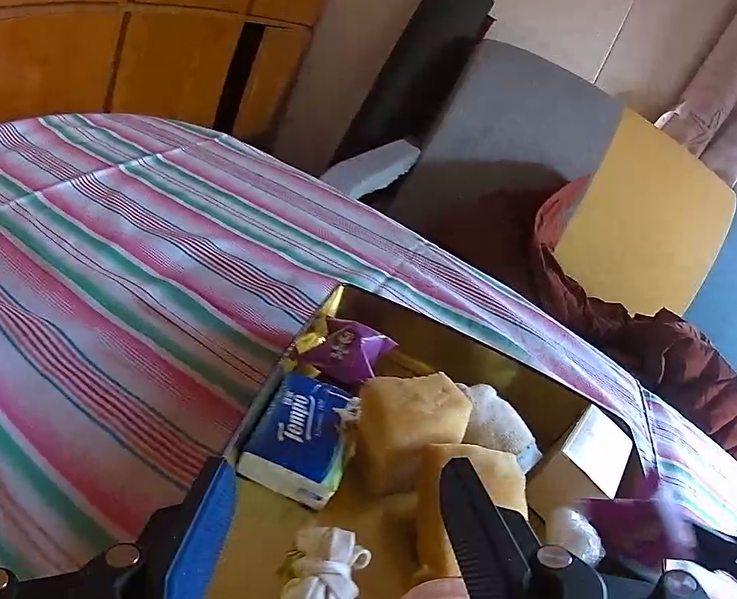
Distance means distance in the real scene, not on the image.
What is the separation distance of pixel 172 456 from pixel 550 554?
0.211m

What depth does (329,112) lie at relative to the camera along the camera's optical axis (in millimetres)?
1339

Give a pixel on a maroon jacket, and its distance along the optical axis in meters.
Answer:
(669,345), 0.665 meters

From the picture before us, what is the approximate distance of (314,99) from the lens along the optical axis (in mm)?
1339

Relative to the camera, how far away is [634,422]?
44.2 cm

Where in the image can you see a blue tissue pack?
[299, 442]

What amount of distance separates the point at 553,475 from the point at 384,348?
14.9 centimetres

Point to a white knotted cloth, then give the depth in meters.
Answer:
[321,577], 0.176 meters

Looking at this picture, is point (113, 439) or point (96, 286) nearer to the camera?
point (113, 439)

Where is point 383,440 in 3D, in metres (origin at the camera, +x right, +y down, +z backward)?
(0.008, 0.074, -0.235)

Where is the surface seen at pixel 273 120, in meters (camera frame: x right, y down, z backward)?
(-0.280, -0.549, -1.303)

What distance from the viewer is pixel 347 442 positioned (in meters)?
0.246

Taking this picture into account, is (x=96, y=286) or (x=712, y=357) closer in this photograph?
(x=96, y=286)

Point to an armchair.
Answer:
(647,225)

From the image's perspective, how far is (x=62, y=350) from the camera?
24.2cm

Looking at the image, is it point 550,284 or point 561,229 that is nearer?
point 550,284

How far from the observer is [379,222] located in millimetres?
569

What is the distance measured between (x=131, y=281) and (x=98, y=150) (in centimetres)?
27.3

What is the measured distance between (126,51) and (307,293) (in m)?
0.645

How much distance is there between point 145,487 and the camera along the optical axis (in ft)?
0.664

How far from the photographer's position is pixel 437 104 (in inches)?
41.81
